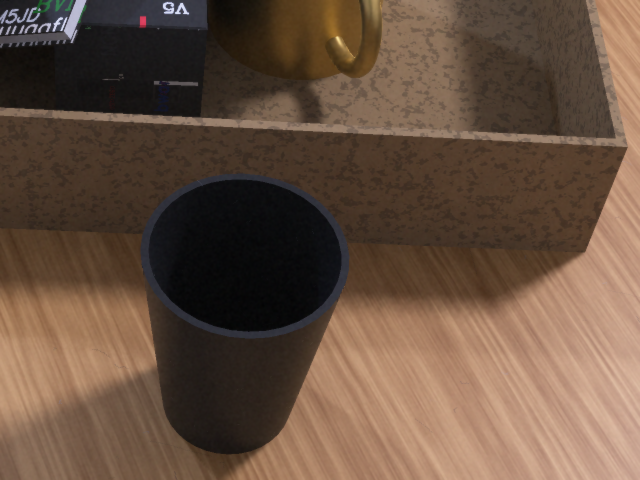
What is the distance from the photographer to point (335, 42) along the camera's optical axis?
752 mm

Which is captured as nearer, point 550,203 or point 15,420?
point 15,420

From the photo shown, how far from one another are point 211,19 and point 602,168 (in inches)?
8.83

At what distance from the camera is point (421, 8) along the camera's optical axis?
2.676 ft

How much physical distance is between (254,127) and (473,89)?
17.3 cm

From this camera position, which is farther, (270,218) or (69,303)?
(69,303)

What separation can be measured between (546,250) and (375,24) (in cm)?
13.4

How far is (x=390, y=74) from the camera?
0.781m

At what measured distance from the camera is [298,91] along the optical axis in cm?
76.6

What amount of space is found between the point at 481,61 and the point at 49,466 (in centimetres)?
32.1

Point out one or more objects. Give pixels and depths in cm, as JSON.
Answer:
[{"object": "cup", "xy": [238, 283], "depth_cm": 63.6}]

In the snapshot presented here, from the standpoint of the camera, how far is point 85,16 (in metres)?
0.669

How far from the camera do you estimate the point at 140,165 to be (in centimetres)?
66.4

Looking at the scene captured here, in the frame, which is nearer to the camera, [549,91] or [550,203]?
[550,203]

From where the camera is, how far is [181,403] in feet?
1.999

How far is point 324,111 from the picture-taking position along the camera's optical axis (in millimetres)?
760

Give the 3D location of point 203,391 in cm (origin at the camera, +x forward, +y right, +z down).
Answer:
(58.9, -4.5, 5.9)

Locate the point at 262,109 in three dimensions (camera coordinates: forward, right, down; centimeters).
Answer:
(75.5, -2.9, -6.5)
